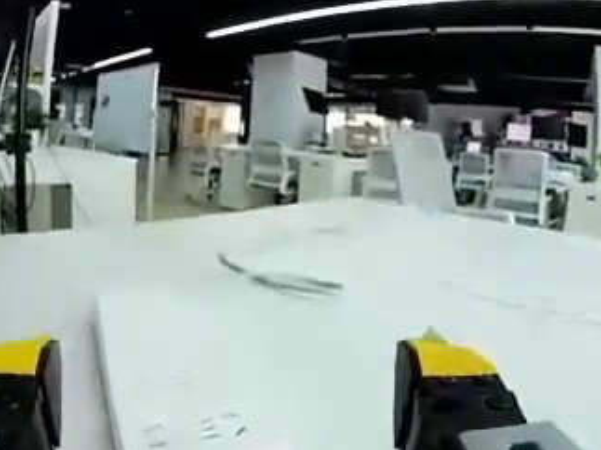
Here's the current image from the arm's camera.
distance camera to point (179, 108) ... 473 centimetres.
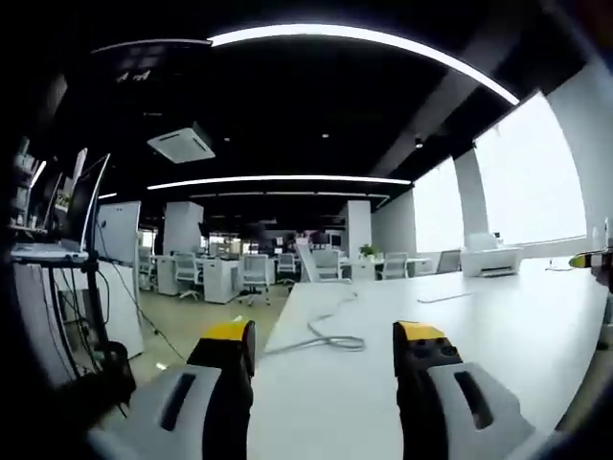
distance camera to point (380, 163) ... 397 centimetres.
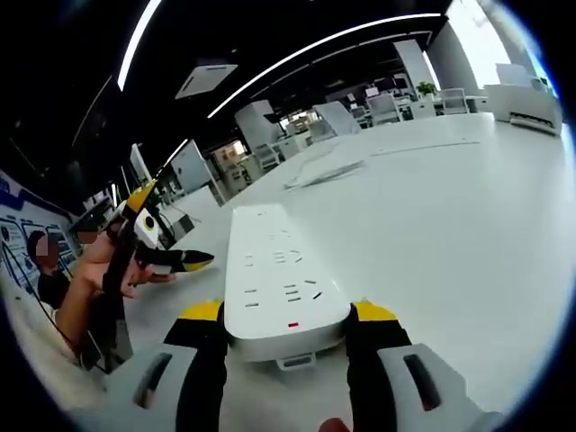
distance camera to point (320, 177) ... 42 centimetres.
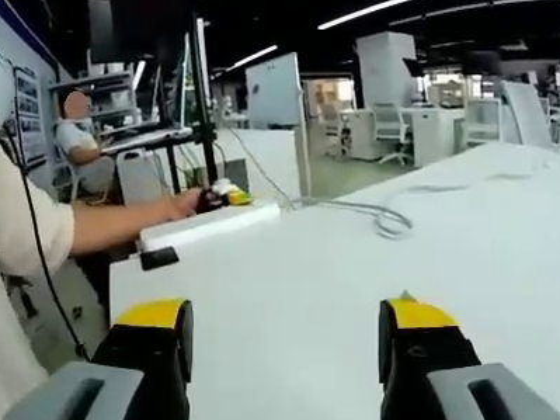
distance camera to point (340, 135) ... 460 centimetres.
